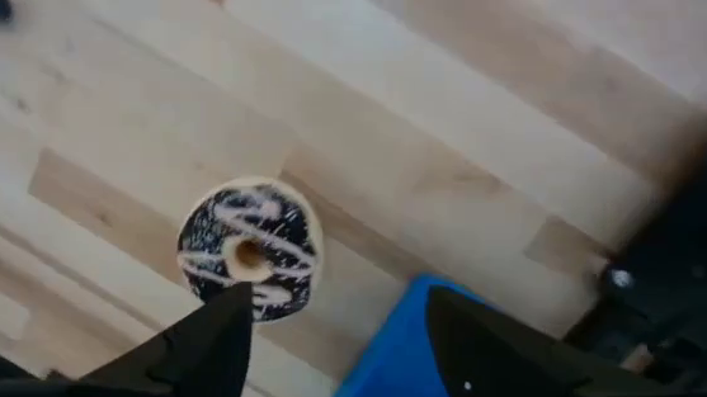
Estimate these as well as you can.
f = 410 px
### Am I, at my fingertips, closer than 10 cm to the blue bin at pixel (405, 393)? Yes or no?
No.

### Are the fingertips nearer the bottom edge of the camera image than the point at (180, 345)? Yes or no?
No.

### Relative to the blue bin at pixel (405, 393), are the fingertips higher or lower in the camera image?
Higher.

